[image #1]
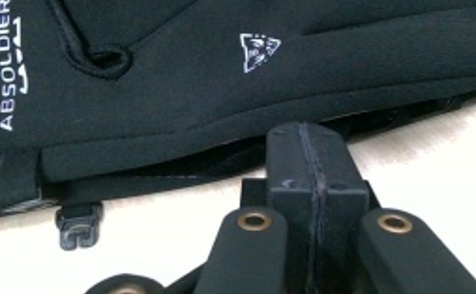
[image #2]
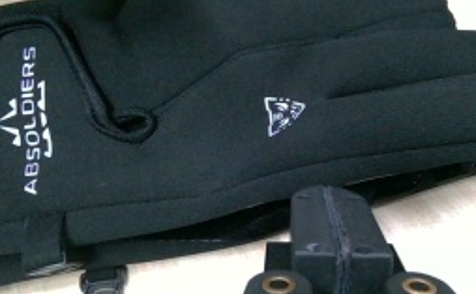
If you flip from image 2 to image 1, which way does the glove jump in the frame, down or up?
up
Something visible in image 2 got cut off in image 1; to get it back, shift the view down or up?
up
